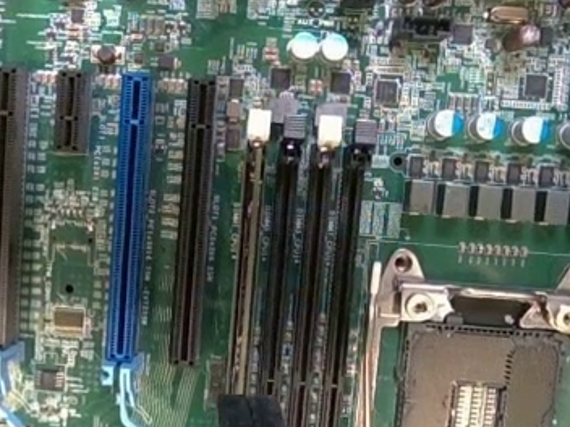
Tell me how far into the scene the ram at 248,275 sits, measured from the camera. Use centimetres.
The ram at 248,275 sits about 20.3 centimetres away.
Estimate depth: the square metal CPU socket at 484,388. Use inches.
The depth is 8.4 inches.
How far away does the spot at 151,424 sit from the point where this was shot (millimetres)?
Close to 206 millimetres.
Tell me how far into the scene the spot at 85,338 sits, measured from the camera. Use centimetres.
Its depth is about 20.3 centimetres.
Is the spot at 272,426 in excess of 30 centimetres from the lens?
no
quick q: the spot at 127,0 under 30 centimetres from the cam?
yes
